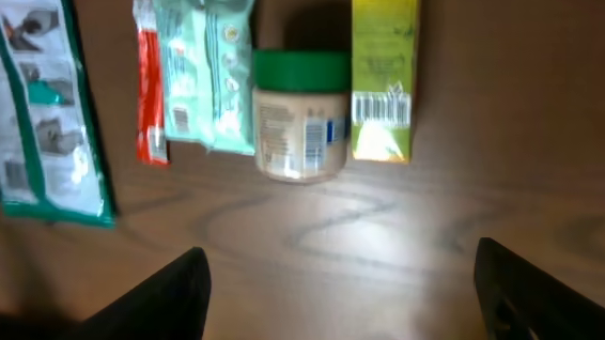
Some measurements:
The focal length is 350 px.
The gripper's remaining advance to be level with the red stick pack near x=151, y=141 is 211 mm.
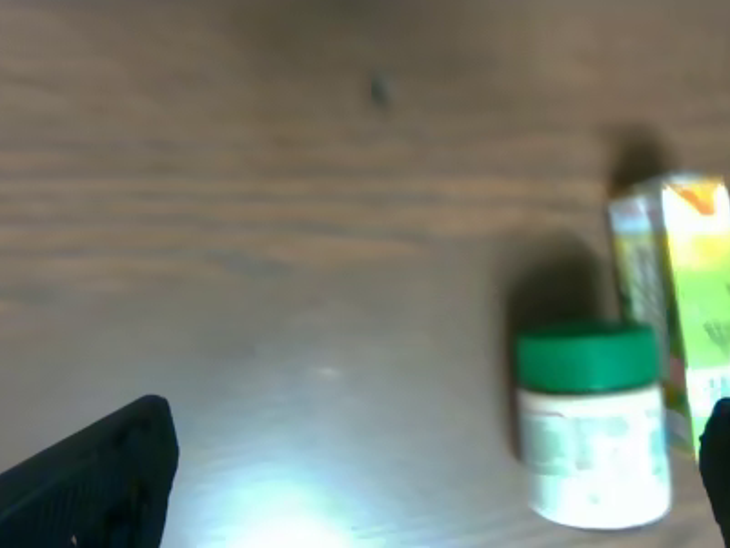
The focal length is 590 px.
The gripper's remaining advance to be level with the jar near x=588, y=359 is 137 mm.
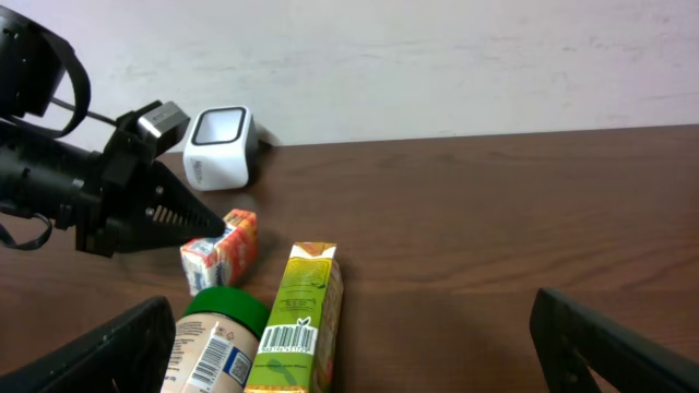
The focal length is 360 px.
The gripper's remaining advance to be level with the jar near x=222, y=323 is 98 mm.
